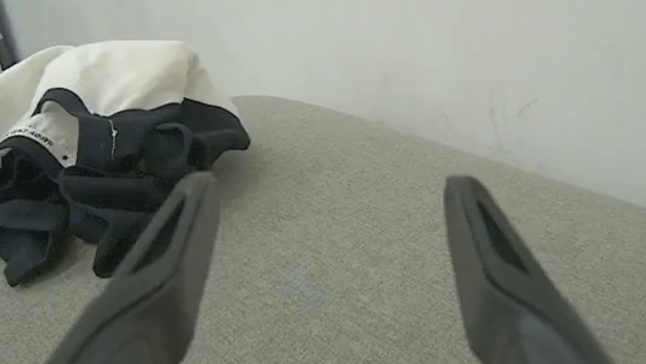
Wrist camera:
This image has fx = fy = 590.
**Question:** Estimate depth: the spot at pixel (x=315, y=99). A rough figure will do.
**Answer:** ~80 cm.

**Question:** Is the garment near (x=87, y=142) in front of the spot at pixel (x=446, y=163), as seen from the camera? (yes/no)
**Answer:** Yes.

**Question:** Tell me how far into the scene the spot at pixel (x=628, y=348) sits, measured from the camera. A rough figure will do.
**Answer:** ~29 cm.

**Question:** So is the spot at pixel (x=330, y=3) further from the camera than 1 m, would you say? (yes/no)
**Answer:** No.

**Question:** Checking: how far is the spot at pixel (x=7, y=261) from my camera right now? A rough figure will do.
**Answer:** ~39 cm.

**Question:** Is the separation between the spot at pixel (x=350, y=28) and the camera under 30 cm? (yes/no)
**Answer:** No.

